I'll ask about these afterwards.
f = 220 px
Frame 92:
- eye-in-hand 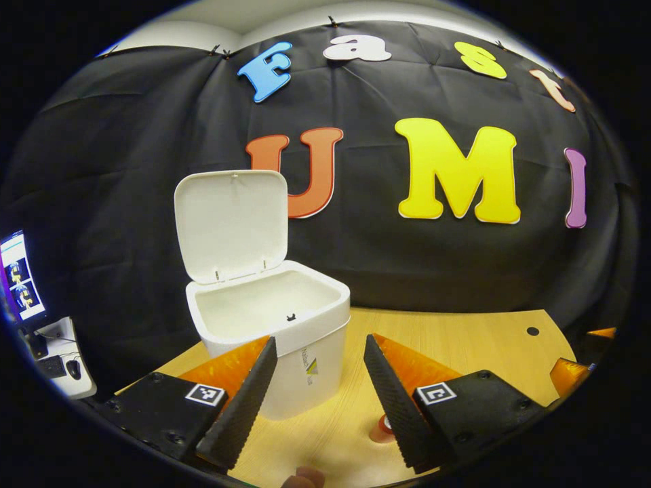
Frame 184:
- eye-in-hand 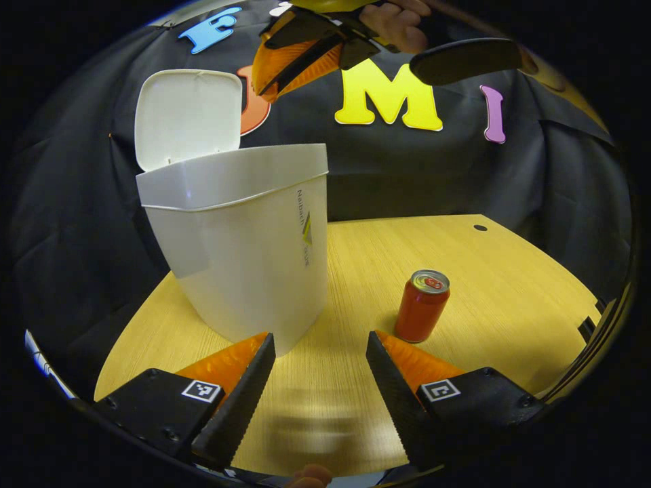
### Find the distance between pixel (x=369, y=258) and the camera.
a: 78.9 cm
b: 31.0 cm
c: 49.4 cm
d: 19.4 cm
c

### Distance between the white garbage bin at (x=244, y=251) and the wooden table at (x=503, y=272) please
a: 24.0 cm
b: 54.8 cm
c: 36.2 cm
b

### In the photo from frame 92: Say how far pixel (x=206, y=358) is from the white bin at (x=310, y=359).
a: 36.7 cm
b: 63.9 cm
a

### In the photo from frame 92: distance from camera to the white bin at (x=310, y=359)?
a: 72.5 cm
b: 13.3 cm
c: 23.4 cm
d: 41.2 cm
c

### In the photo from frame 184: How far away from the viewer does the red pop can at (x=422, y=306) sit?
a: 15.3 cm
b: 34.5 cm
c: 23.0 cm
c

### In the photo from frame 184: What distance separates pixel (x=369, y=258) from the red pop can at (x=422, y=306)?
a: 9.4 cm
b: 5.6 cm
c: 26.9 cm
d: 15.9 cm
c

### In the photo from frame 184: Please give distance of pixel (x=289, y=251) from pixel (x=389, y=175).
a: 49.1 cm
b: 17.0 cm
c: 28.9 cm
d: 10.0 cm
a

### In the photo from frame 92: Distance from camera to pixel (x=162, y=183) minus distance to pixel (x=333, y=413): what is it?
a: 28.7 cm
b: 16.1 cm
a

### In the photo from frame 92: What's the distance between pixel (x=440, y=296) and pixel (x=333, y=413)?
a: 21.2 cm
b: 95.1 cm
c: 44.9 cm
c

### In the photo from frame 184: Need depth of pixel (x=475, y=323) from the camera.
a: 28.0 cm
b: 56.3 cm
a

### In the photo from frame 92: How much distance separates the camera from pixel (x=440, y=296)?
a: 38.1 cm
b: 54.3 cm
b

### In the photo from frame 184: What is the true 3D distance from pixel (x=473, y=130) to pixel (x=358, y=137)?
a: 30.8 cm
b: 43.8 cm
b

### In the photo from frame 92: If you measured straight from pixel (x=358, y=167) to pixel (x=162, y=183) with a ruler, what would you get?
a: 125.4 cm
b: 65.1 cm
b

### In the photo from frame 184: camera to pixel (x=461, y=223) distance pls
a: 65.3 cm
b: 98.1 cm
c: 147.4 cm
a

